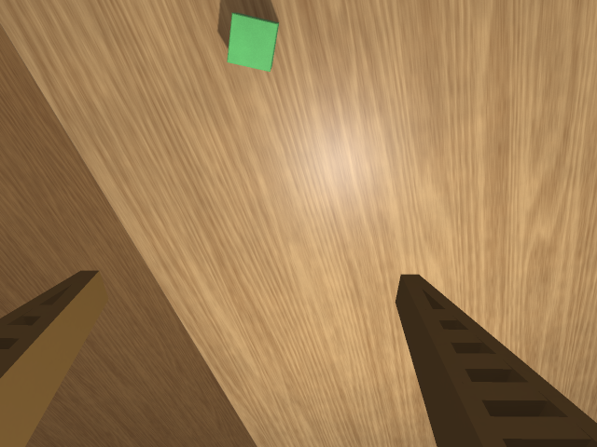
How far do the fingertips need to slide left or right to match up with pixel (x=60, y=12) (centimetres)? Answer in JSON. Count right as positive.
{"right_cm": -21}
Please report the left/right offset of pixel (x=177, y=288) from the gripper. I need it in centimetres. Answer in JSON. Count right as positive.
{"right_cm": -15}
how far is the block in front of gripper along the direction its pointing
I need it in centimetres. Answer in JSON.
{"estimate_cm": 28}
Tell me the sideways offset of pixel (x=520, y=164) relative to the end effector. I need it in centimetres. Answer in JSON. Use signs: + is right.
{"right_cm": 27}
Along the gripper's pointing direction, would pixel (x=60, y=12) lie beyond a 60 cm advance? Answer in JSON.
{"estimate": false}
